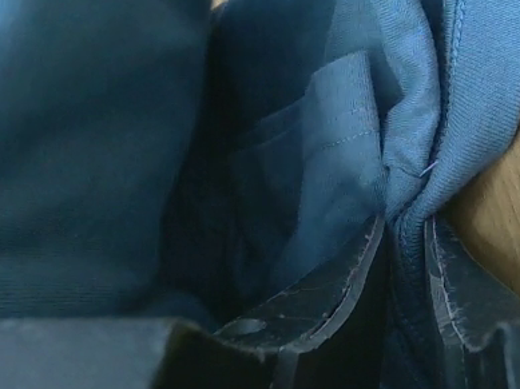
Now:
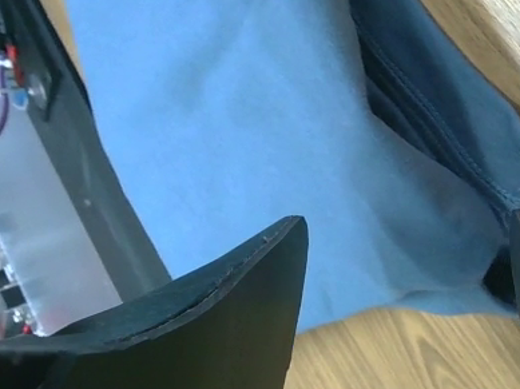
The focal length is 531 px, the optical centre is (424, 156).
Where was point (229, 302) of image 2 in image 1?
on the gripper
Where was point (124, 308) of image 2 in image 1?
on the gripper
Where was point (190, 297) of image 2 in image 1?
on the gripper
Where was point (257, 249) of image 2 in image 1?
on the gripper
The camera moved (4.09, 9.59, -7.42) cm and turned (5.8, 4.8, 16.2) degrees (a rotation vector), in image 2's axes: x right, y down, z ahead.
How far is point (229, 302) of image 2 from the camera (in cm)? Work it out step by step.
Match in image 1: it moves with the camera, so can't triangulate
Estimated depth ≈ 9.1 cm
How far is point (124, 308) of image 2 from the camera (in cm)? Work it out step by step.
Match in image 1: it moves with the camera, so can't triangulate
Estimated depth ≈ 8.5 cm
